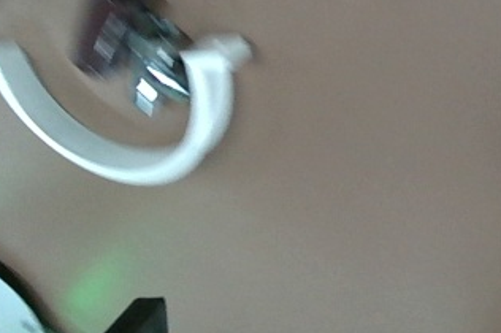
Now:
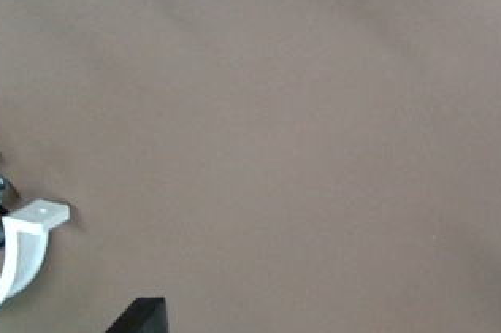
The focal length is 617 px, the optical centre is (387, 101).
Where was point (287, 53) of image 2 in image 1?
out of view
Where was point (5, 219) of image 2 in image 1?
[186, 56]
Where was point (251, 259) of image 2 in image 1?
[448, 49]
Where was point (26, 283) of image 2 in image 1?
[215, 126]
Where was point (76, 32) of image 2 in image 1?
out of view
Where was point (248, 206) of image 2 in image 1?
out of view
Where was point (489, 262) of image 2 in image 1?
out of view
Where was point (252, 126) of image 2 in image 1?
out of view
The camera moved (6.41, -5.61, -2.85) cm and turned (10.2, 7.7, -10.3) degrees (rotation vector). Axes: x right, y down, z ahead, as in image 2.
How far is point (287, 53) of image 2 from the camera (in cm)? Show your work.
Same point in image 1: out of view, so can't triangulate
Estimated depth ≈ 29.9 cm
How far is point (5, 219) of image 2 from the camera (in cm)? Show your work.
Same point in image 1: (186, 56)
Lens distortion: small
Without the rotation = (186, 56) rotated by (-10.2, -7.7, 10.3) degrees = (92, 121)
Disparity in y = 121 - 219 = -98 px
Pixels from centre = 121 - 101 = 20 px
Depth = (focal length · move down - pixels from centre · move ahead) / disparity = (617 · (-5.61) - 20 · (-2.85)) / (-98) = (-3461.37 - (-57)) / (-98) = -3404.37 / (-98) = 34.7 cm
